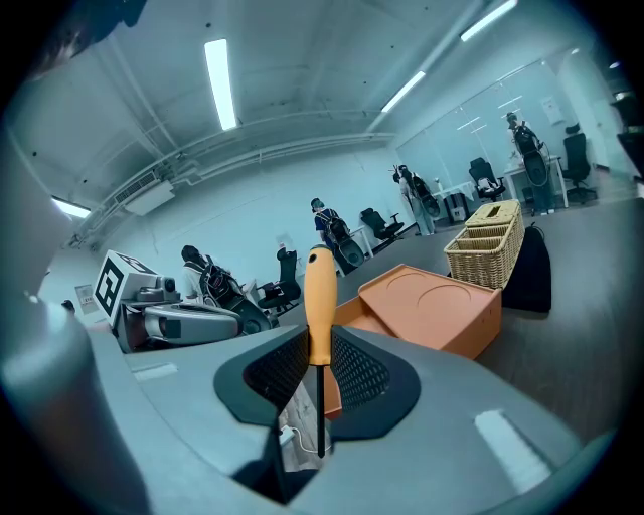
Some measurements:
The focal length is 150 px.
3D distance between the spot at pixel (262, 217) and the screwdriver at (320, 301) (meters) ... 2.98
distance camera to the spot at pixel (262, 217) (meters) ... 2.76
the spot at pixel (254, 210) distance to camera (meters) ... 2.72
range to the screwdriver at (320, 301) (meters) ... 0.10
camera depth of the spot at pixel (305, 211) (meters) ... 3.02
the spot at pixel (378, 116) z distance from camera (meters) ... 2.87
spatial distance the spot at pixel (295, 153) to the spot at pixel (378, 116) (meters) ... 2.35
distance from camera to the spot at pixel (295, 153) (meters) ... 2.81
